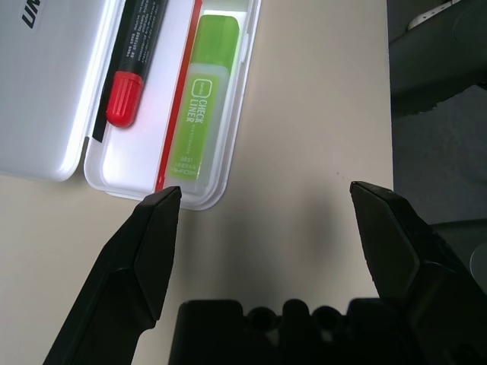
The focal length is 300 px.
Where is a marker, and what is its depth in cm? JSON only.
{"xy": [146, 22], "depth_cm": 19.1}
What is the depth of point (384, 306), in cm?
6.3
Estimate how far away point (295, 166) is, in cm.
17.7
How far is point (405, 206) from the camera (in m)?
0.09
